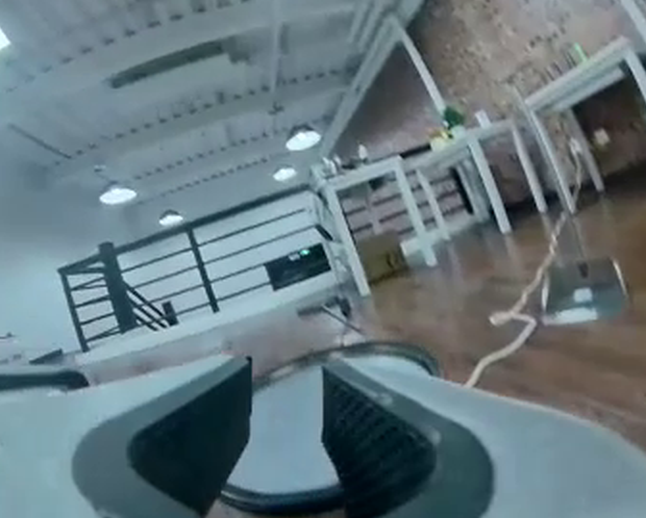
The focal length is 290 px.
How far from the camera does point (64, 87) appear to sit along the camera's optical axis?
1.791 meters

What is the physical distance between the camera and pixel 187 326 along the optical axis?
2.368 meters

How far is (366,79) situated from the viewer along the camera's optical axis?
393.3 centimetres

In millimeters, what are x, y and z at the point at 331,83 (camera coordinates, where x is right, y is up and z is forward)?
(200, 2871, 4232)

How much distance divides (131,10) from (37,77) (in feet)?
4.032

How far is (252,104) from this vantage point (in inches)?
154.32

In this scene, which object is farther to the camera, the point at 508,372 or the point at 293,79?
the point at 293,79

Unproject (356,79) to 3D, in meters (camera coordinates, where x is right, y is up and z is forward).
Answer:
(0.590, 2.774, 3.996)

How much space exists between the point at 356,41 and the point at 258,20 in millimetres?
1528

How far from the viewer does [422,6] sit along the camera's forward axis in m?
2.331

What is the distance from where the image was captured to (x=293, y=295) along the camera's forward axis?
101.82 inches

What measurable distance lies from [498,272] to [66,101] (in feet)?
14.012

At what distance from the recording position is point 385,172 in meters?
1.808

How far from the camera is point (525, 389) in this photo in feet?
1.771

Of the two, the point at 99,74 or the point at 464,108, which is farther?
the point at 464,108

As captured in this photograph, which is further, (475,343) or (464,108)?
(464,108)

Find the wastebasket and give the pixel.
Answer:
(289, 472)

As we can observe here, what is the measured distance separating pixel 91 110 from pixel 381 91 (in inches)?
158.89
